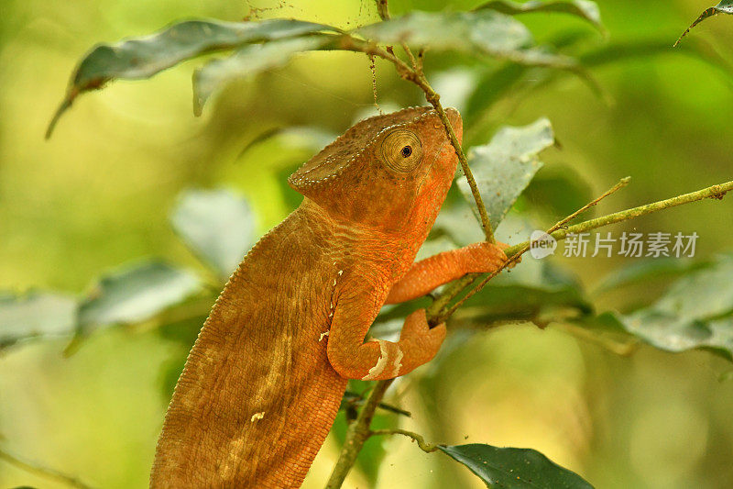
Query: real length of the thin branch located at (432,101)? Measure in mm.
Result: 101 mm
Query: need width of the thin branch located at (432,101)
Measure in mm.
Result: 4 mm
Query: camera to the green leaf located at (172,51) distance pls
Measure in mm.
Result: 356 mm
Query: Camera-to-thin branch located at (432,101) range? Measure in mm.
Result: 389 mm
